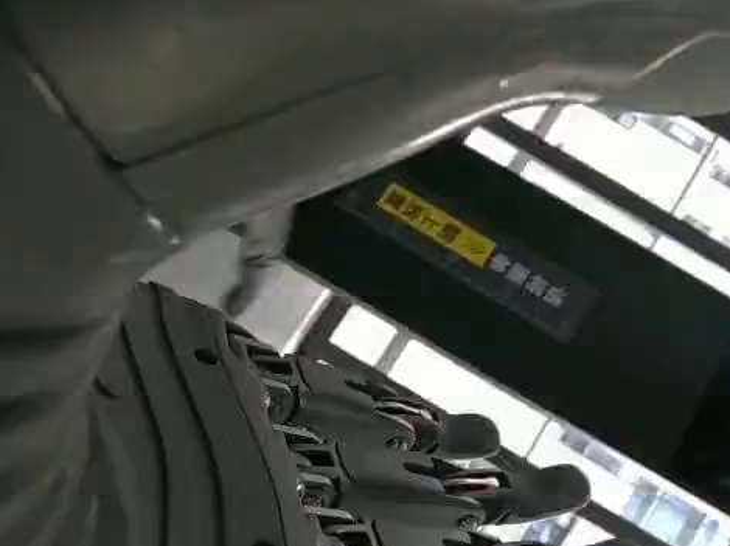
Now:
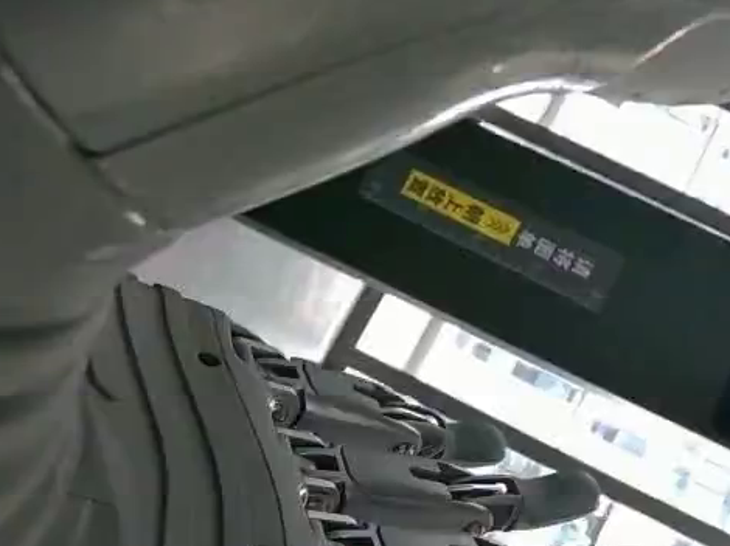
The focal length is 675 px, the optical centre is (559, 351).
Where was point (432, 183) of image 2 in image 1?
[410, 198]
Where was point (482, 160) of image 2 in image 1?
[464, 180]
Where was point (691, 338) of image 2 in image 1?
[658, 375]
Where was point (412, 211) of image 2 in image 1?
[387, 225]
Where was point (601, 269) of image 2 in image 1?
[574, 299]
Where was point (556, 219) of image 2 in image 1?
[532, 245]
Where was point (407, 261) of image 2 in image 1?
[378, 275]
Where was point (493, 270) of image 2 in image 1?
[464, 292]
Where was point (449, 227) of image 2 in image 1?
[423, 244]
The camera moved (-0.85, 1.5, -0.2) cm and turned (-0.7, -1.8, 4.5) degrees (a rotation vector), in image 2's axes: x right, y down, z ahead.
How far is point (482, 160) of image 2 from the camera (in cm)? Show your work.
Same point in image 1: (464, 180)
Lens distortion: small
Corrected for the turn = (464, 180) rotated by (0.7, 1.8, -4.5) degrees = (472, 179)
Shift in y = 179 − 160 = 19 px
Pixels from centre = 179 − 351 = -172 px
Depth = (focal length × move down − pixels from centre × move ahead) ÷ shift = (675 × 1.5 − (-172) × (-0.2)) ÷ 19 = (1012.5 − 34.4) ÷ 19 = 978.1 ÷ 19 = 51.5 cm
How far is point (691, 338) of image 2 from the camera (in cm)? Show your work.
Same point in image 1: (658, 375)
Lens distortion: small
Corrected for the turn = (658, 375) rotated by (0.7, 1.8, -4.5) degrees = (681, 358)
Shift in y = 358 − 338 = 20 px
Pixels from centre = 358 − 351 = 7 px
Depth = (focal length × move down − pixels from centre × move ahead) ÷ shift = (675 × 1.5 − 7 × (-0.2)) ÷ 20 = (1012.5 − (-1.4)) ÷ 20 = 1013.9 ÷ 20 = 50.7 cm
